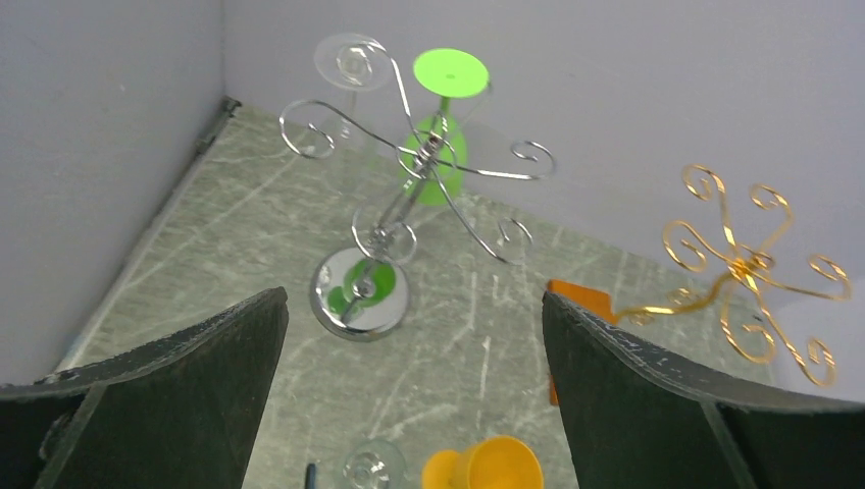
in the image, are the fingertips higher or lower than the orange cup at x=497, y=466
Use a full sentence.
The fingertips are higher in the image.
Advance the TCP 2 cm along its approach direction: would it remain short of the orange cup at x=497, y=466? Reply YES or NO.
YES
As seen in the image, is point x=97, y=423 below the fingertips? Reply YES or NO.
YES.
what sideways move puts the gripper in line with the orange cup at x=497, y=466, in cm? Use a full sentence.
Seen from the wrist camera, the orange cup at x=497, y=466 is offset from the fingertips by 8.1 cm to the right.
